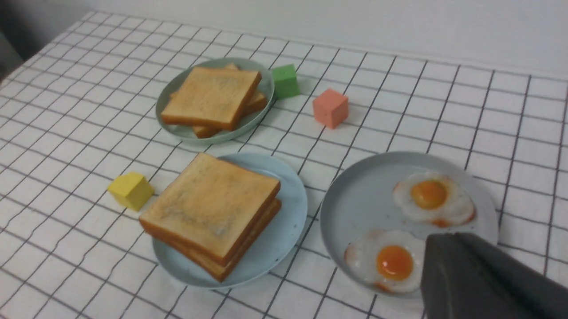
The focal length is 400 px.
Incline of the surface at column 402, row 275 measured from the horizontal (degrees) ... 17
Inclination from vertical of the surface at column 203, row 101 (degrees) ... 87
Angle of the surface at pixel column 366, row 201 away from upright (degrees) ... 89
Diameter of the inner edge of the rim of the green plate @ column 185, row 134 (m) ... 0.179
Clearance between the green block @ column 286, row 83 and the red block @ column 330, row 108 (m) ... 0.061
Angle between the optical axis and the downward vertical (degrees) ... 43
